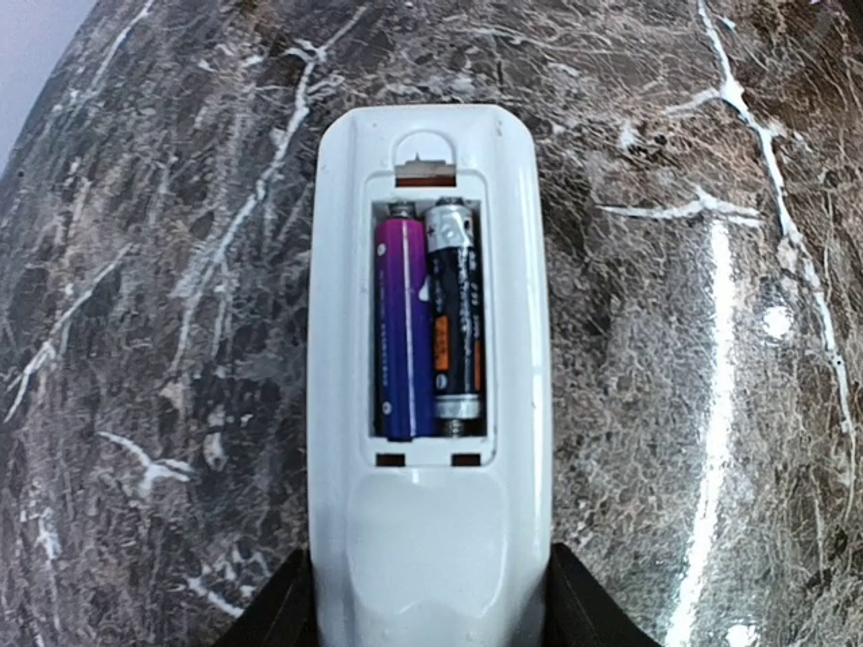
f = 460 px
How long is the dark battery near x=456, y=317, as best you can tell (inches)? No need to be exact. 2 inches
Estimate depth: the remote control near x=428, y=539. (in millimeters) 78 millimeters
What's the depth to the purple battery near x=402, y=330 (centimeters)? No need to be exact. 9 centimeters
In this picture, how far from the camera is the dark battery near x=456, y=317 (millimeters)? 87 millimeters
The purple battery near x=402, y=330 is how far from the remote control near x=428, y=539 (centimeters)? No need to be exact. 4 centimeters
